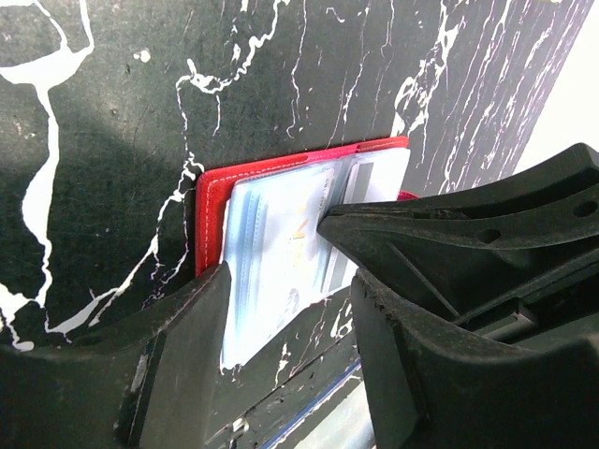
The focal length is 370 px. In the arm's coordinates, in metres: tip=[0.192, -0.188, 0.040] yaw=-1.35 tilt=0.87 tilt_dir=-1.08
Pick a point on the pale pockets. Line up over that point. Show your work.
Pale pockets: pixel (281, 253)
Where the gripper would land: (254, 251)
Gap right in the picture ≈ 0.017 m
Gap up in the picture ≈ -0.011 m
Picture right, in the arm's axes = (cos(yaw), sin(yaw)) = (cos(-1.35), sin(-1.35)) = (0.219, -0.976)
Picture up, in the arm's axes = (-sin(yaw), cos(yaw)) = (0.976, 0.219)
Move = gap right × picture right + gap up × picture up = 0.017 × (0.219, -0.976) + (-0.011) × (0.976, 0.219) = (-0.007, -0.019) m
Goal = tip + move = (0.192, -0.188) + (-0.007, -0.019) = (0.185, -0.207) m
Length of the move = √((-0.007)² + (-0.019)²) = 0.02025 m
Lined up before moving (within 0.02 m)? 0.02025 ≥ 0.02, so no
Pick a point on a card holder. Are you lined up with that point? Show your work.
Card holder: pixel (210, 201)
Where the gripper would land: (254, 251)
Gap right in the picture ≈ -0.015 m
Gap up in the picture ≈ 0.033 m
Picture right, in the arm's axes = (cos(yaw), sin(yaw)) = (cos(-1.35), sin(-1.35)) = (0.219, -0.976)
Picture up, in the arm's axes = (-sin(yaw), cos(yaw)) = (0.976, 0.219)
Move = gap right × picture right + gap up × picture up = -0.015 × (0.219, -0.976) + 0.033 × (0.976, 0.219) = (0.029, 0.022) m
Goal = tip + move = (0.192, -0.188) + (0.029, 0.022) = (0.221, -0.166) m
Length of the move = √(0.029² + 0.022²) = 0.036 m
Lined up (within 0.02 m)? 0.036 ≥ 0.02, so no
